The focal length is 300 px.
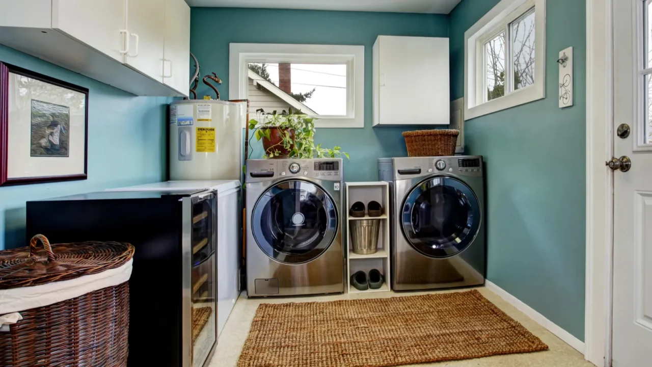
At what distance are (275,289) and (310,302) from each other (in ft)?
0.88

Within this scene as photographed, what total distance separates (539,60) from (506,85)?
50 cm

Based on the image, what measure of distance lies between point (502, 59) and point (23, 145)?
286 centimetres

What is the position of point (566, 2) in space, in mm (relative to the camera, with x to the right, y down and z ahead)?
(1247, -937, 1568)

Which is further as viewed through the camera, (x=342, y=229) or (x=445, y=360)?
(x=342, y=229)

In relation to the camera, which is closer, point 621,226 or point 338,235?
point 621,226

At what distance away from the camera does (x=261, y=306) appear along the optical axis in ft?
6.61

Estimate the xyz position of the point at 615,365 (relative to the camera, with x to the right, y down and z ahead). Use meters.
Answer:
(1.28, 0.80, 1.34)

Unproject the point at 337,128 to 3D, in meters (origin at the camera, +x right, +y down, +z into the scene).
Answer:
(0.11, -0.51, 2.78)

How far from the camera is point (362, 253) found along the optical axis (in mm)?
2279

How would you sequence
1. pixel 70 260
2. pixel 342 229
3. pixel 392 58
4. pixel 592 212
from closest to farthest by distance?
pixel 70 260, pixel 592 212, pixel 342 229, pixel 392 58

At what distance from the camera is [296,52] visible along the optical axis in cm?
274

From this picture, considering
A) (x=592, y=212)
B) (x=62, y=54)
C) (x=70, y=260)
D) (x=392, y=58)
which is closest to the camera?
(x=70, y=260)

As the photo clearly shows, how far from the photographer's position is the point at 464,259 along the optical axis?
2240mm

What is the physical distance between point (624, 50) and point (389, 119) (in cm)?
147

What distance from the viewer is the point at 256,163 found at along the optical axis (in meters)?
2.12

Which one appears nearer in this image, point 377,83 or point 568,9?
point 568,9

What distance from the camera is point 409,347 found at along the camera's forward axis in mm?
1518

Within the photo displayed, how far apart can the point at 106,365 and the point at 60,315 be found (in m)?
0.22

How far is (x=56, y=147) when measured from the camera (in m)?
1.26

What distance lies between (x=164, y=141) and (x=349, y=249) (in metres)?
1.63

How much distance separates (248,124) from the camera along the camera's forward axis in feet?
8.04

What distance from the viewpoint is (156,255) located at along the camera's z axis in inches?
41.7
